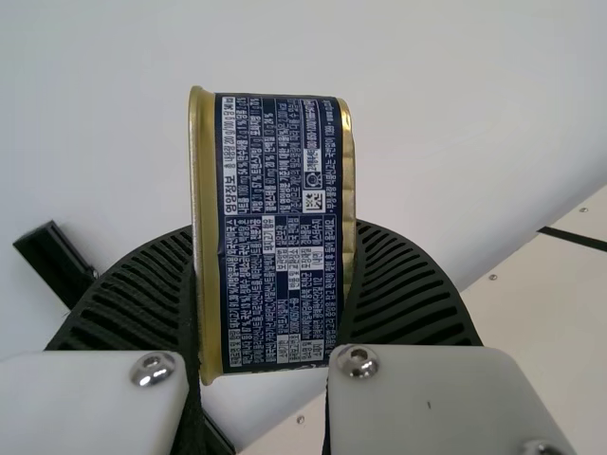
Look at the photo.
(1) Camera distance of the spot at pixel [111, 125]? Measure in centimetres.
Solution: It's 50.2 centimetres away.
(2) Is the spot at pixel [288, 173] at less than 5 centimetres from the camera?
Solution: No.
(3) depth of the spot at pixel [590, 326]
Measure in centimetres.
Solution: I'd say 54.8 centimetres.
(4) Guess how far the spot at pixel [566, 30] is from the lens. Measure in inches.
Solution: It's roughly 27.1 inches from the lens.
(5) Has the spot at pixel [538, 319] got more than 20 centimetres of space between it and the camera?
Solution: Yes.
